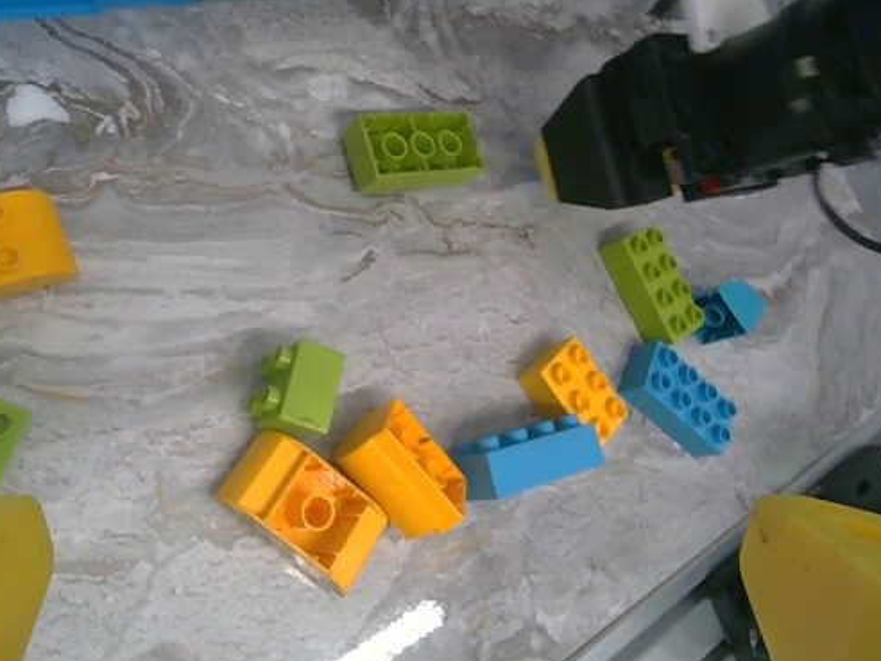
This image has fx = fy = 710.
After going 500 millimetres forward, am I still short of the lime green brick located at (640, 262)?
=> no
After going 430 millimetres forward, am I still short of the long blue brick located at (659, 386)?
=> no
Please say if the lime green brick located at (640, 262) is on the left or right of the tool.
=> right
What lateral correction lines the TCP up with the long blue brick located at (659, 386)? (in millimeters) A rough figure will do.
=> right by 137 millimetres
